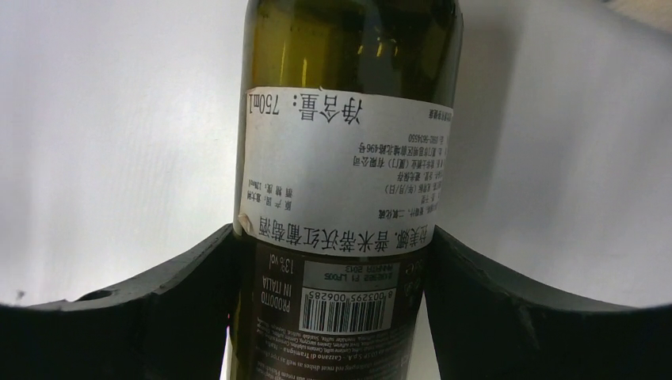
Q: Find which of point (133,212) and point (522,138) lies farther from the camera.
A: point (133,212)
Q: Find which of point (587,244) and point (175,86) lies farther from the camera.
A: point (175,86)
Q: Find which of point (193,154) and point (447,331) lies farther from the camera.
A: point (193,154)
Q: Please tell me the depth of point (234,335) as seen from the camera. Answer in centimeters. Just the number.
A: 11.3
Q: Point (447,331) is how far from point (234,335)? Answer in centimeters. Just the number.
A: 6.9
